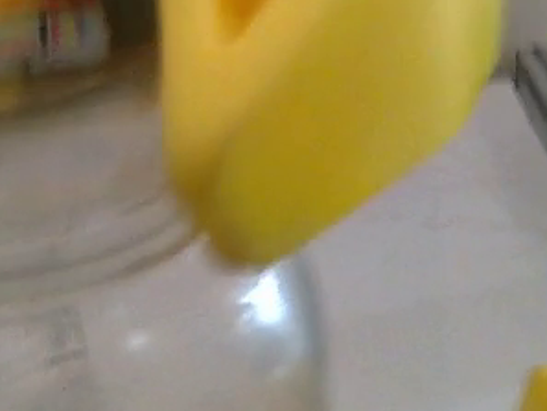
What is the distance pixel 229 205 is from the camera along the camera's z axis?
0.048 metres

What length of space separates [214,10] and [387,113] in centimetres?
1.3

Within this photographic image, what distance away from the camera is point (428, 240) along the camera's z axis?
0.487 metres

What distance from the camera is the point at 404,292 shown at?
1.483 feet

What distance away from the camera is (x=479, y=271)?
1.500ft

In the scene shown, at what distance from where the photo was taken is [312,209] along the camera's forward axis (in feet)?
0.169

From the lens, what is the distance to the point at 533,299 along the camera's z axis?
0.434 m

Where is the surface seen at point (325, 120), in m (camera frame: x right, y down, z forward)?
(0.003, -0.005, 0.047)

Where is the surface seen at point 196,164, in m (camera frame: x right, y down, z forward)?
(-0.005, -0.003, 0.046)

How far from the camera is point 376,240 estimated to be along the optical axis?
0.494 m

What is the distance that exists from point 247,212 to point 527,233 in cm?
45.9

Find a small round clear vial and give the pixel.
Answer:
[80, 376]

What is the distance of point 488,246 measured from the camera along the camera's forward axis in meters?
0.475

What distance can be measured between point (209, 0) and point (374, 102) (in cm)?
1.3

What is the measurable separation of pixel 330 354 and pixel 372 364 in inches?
0.92
